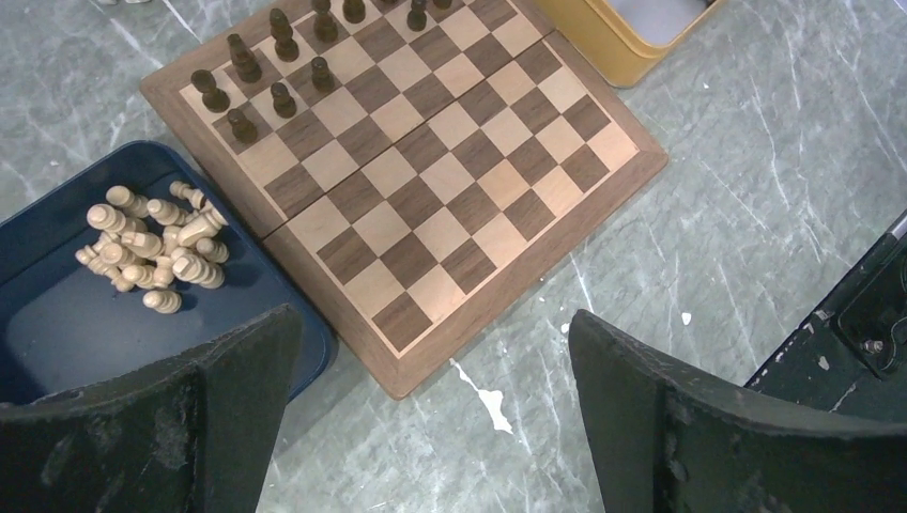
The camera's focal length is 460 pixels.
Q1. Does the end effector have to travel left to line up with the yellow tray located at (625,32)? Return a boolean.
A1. false

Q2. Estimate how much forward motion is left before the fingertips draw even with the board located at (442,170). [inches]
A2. ~7.3 inches

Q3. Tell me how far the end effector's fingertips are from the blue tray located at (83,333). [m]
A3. ~0.290 meters

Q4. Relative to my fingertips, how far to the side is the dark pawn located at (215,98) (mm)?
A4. 158 millimeters left

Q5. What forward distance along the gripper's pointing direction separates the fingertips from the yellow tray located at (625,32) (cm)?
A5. ~28.4 centimeters

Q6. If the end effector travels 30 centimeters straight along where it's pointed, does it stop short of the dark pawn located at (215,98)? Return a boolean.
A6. false

